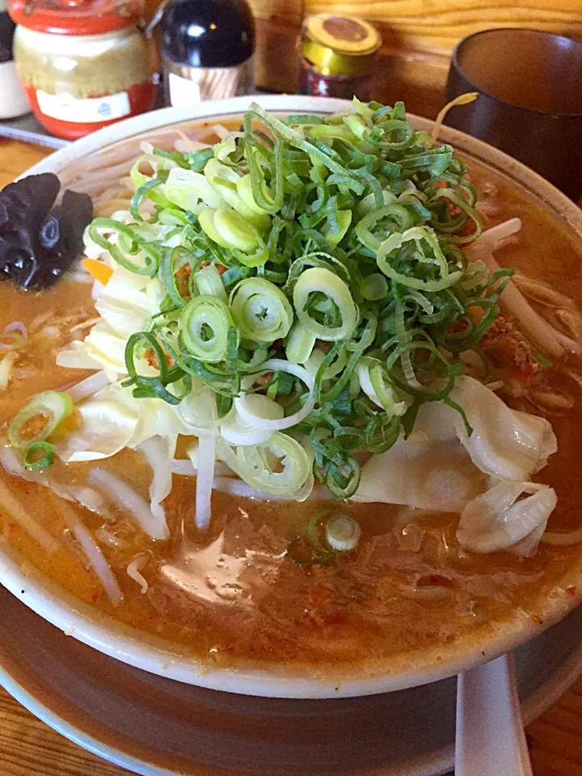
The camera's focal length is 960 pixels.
Question: Measure longest side of the jar label at <84, 107>. [inches] Leave out the unit.
Answer: 1.9

Question: Ignore everything else; how wide is the glass condiment bottle at <337, 56> in inches? Leave out the unit.
Answer: 1.7

